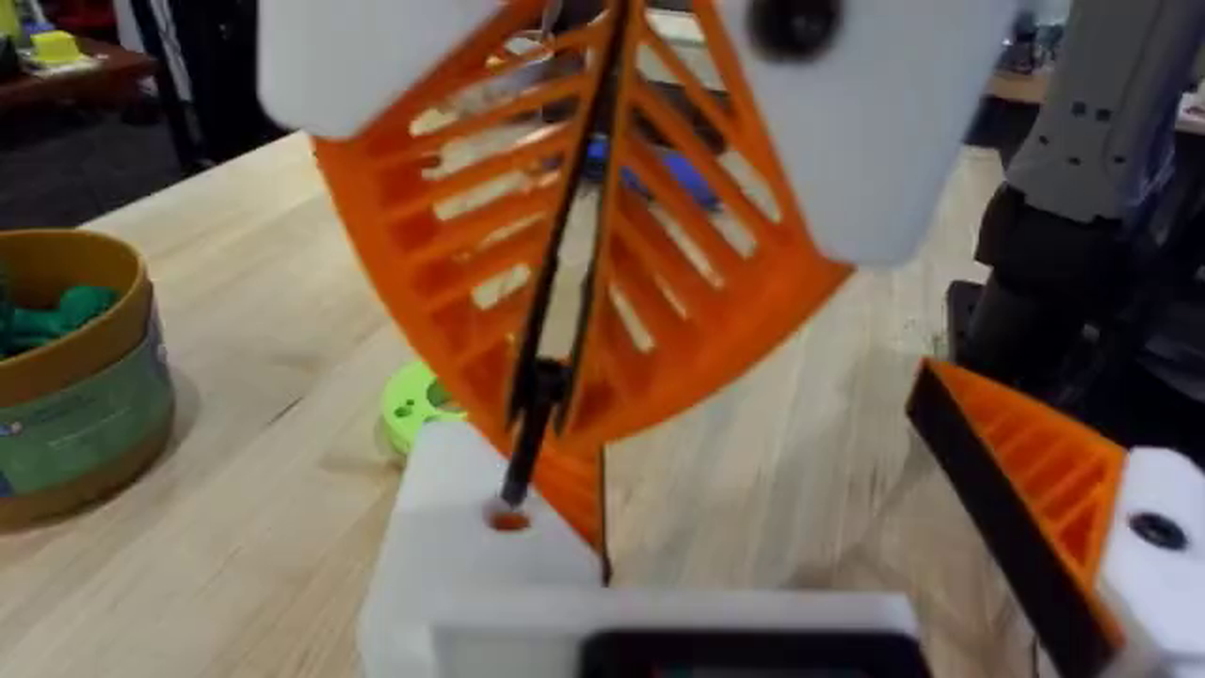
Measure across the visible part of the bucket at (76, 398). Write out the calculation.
Real size ≈ 14.8 cm
Edges: (88, 232), (88, 505)
Size in pixels = 505 - 232 = 273 px
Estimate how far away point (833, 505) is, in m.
0.373
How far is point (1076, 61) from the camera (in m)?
0.348
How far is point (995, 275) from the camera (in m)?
0.432
